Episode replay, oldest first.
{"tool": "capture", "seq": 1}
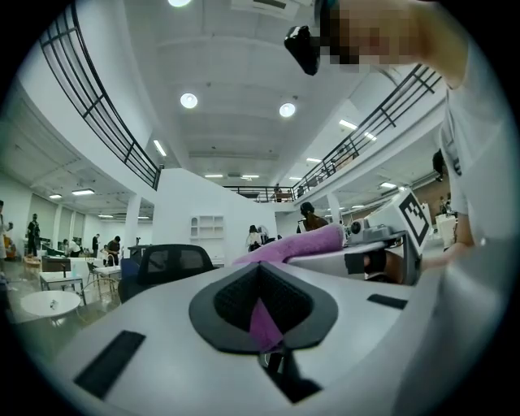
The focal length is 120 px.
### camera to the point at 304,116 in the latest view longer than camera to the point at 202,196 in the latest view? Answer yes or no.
Yes.

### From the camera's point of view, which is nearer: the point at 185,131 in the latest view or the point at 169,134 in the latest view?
The point at 169,134 in the latest view is in front.

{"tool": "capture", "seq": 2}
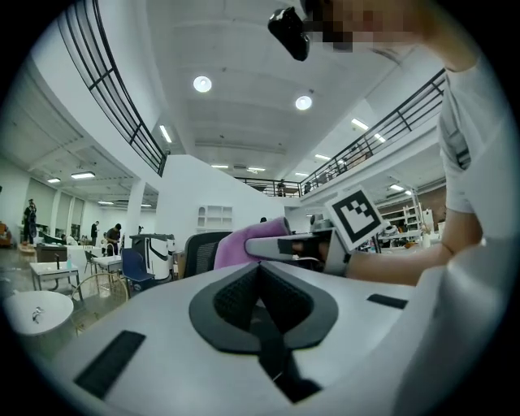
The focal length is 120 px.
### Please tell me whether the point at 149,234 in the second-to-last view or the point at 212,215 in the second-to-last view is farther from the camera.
The point at 149,234 in the second-to-last view.

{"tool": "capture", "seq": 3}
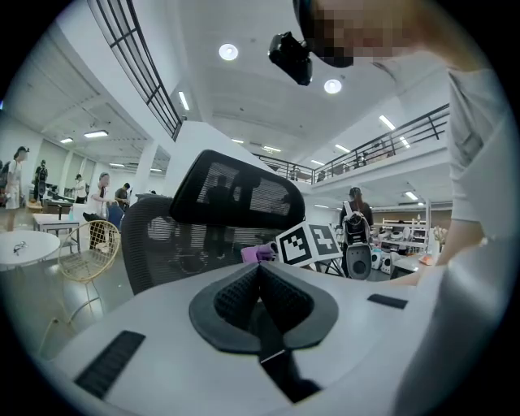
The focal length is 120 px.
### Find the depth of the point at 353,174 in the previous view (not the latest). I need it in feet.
I'd estimate 9.8ft.

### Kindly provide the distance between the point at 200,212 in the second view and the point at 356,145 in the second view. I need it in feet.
I get 17.4ft.

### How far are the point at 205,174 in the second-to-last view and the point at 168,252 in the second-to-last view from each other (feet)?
About 7.4ft, straight-line.

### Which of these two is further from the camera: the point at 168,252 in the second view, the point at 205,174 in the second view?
I think the point at 205,174 in the second view.

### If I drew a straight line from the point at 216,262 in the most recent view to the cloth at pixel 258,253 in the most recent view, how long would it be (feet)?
Approximately 0.3ft.

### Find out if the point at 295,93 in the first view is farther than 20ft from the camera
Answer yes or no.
No.

